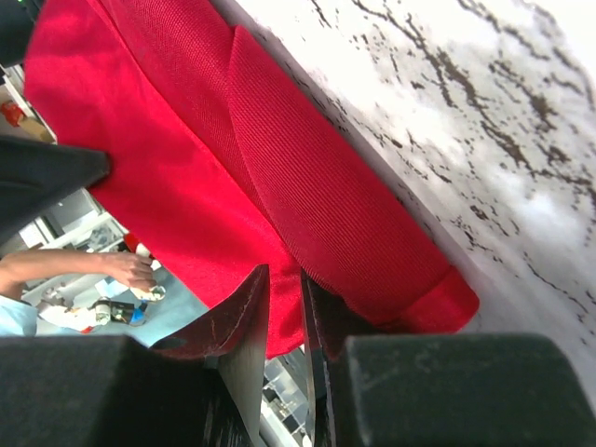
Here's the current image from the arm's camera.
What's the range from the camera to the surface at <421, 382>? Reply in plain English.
Somewhere near 3.1 cm.

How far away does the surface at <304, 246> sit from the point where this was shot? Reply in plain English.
9.8 cm or so.

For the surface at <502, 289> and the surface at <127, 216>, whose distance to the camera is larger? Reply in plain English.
Probably the surface at <127, 216>.

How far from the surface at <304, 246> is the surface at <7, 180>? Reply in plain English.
~17.1 cm

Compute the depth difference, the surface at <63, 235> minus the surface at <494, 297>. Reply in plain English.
190.0 cm behind.

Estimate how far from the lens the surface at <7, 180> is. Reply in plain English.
Maybe 18.0 cm.

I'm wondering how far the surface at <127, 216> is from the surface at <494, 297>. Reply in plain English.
Around 18.8 cm, point to point.

